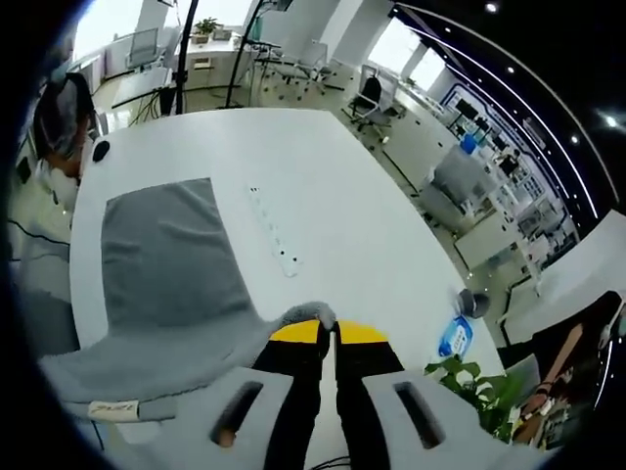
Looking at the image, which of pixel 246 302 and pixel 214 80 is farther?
pixel 214 80

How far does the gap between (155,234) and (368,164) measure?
0.810 m

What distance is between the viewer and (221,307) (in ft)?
1.156

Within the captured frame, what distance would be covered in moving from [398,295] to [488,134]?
18.823 feet

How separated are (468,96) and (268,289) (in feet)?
24.734

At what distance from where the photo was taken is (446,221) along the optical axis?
186.5 centimetres

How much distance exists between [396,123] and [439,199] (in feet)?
4.306

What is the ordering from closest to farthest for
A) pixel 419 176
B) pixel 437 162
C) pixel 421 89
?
pixel 437 162 → pixel 419 176 → pixel 421 89

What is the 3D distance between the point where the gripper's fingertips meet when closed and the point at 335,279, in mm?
370

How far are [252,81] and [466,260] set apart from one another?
4.016 m

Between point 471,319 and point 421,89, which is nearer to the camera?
point 471,319

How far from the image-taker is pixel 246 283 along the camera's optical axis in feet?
1.320

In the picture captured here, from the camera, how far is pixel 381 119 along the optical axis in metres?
2.198

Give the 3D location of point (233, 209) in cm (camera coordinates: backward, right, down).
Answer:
(-48.6, -22.4, -4.6)

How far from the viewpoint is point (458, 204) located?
6.116 ft

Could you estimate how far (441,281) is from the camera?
635 millimetres

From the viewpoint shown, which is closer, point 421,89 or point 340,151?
point 340,151

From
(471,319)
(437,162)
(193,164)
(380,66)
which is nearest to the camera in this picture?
(193,164)

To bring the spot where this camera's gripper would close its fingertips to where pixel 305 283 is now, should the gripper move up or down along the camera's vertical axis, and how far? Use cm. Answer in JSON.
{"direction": "down", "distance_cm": 7.2}

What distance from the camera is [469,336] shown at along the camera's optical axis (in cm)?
50.6

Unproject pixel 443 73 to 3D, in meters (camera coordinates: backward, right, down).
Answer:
(-4.279, 3.807, -4.813)

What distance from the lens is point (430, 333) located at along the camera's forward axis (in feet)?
1.638

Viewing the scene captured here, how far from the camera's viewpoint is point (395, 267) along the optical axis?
58.7 cm

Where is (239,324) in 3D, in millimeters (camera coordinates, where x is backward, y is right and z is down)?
(-349, -162, 190)

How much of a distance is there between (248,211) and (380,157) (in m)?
2.465

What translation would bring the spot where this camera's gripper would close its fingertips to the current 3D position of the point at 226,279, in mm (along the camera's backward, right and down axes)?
(-260, -210, 53)

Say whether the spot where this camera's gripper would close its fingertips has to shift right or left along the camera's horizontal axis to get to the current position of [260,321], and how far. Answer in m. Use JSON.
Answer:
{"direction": "left", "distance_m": 0.134}
